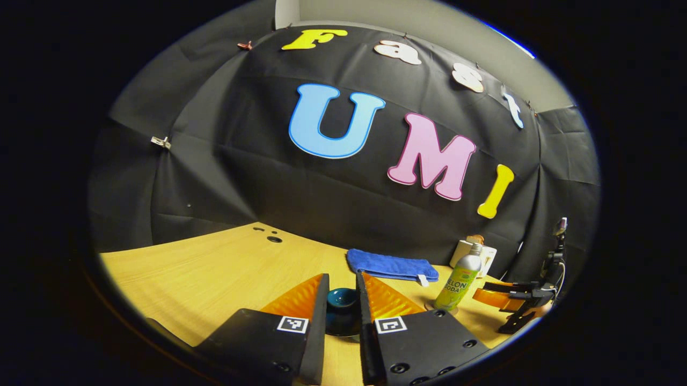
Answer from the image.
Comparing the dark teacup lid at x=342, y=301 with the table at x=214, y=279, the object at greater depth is the table.
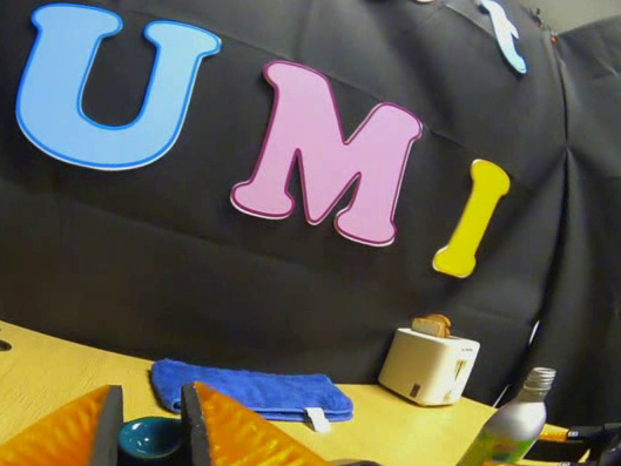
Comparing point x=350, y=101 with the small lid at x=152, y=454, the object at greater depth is point x=350, y=101.
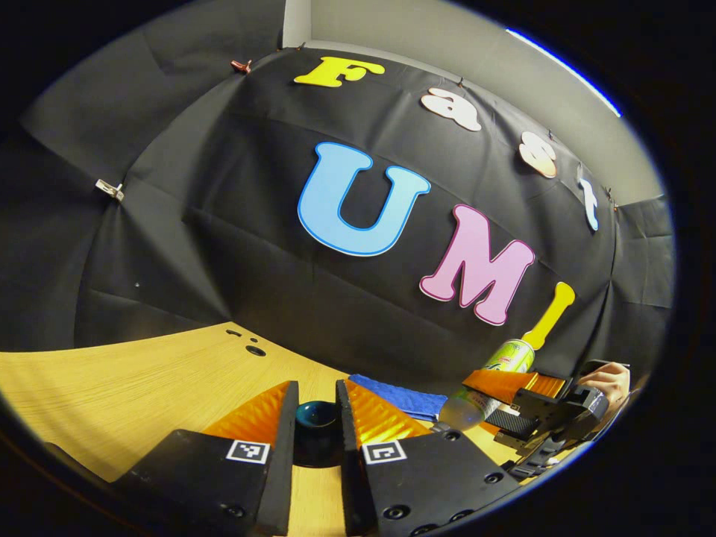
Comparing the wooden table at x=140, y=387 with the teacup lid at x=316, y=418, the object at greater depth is the wooden table.
